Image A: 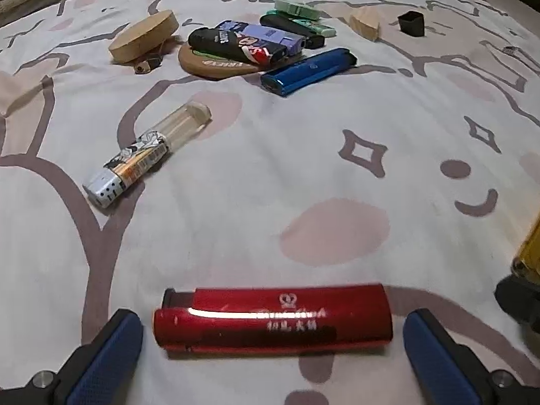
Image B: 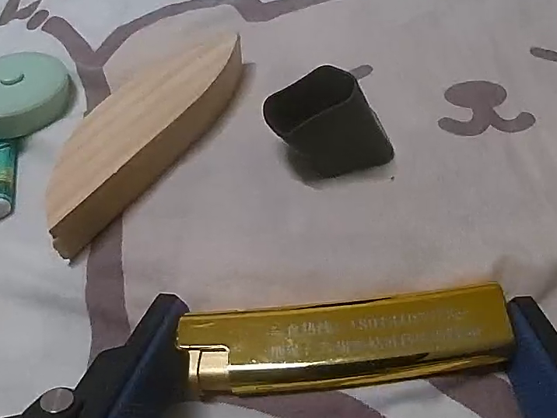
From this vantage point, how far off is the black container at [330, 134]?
Approximately 13.2 cm.
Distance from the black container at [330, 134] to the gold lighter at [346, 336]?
Approximately 5.6 cm.
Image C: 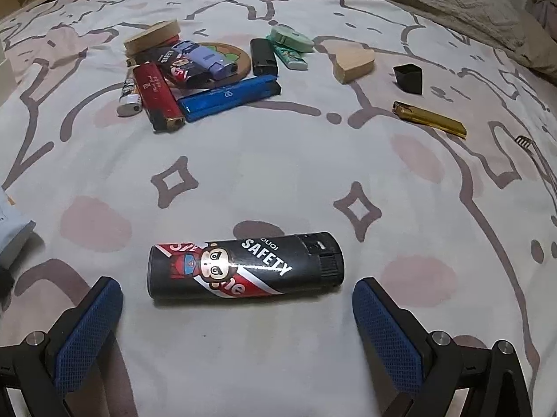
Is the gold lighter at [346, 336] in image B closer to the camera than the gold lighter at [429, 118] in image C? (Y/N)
Y.
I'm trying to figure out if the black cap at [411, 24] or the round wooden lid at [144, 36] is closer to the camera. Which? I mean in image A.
The round wooden lid.
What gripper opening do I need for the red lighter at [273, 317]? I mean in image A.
Approximately 2.2 cm.
